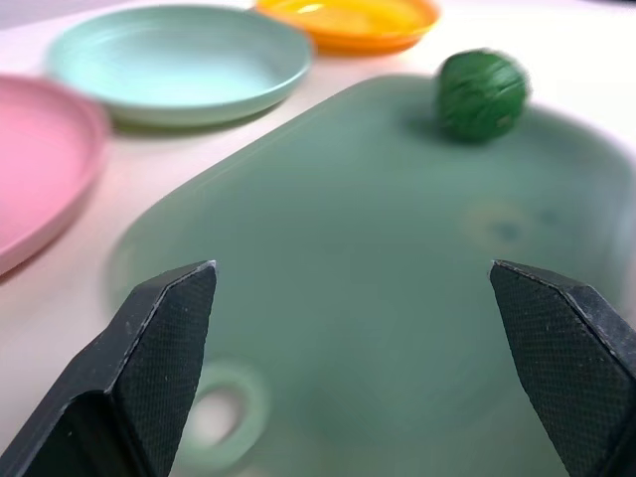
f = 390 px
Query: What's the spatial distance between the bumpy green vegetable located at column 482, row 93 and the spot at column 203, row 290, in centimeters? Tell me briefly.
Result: approx 21.3 centimeters
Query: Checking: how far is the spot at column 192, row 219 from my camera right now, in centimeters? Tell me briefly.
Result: Roughly 20.0 centimeters from the viewpoint.
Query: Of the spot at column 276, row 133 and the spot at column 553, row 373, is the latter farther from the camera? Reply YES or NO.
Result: NO.
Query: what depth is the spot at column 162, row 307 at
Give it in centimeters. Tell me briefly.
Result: 7.1 centimeters.
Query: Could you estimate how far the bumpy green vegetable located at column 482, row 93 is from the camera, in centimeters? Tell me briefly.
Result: Estimated at 23.3 centimeters.
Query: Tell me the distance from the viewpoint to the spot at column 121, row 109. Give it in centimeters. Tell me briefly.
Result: Depth: 24.1 centimeters.
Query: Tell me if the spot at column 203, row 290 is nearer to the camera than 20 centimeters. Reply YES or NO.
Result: YES.
